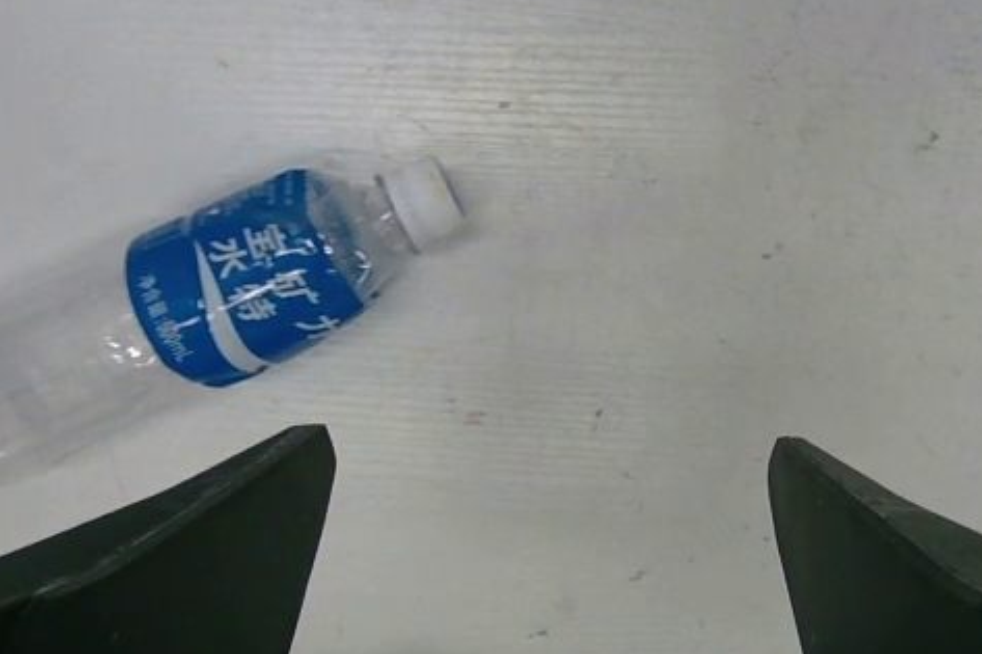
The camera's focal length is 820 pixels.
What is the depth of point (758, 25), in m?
0.33
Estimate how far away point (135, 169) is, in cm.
32.0
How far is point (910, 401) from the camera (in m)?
0.36
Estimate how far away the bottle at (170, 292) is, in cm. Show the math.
Real size ~ 5.8 cm
Edge pixels: (143, 232), (213, 388)
Size in the image = sqrt((213 - 143)**2 + (388 - 232)**2) = 171 px
Distance from the camera = focal length * real size / size in the image = 820 * 5.8 / 171 = 27.8 cm
